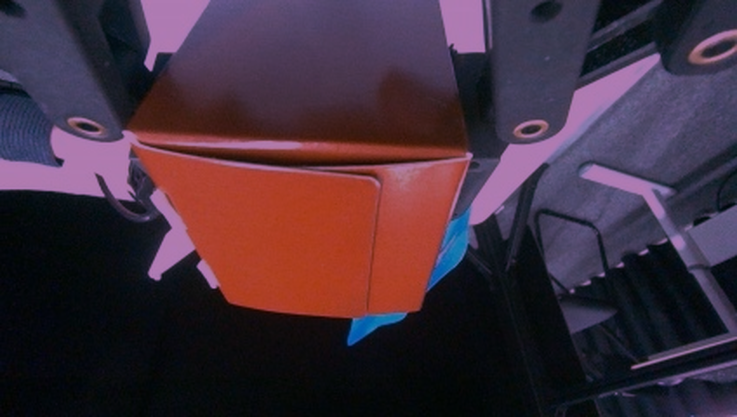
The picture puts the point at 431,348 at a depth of 126.8 cm.
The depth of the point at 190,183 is 7.2 cm.
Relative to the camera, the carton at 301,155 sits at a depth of 6.5 cm.
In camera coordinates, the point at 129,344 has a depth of 98.0 cm.
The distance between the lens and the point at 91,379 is 91.2 cm.
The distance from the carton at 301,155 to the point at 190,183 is 2.4 cm.
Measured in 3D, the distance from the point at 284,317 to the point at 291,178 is 117.1 cm.
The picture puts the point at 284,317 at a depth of 116.0 cm.
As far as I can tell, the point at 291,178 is 6.7 cm from the camera.
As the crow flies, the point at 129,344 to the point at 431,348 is 89.5 cm.
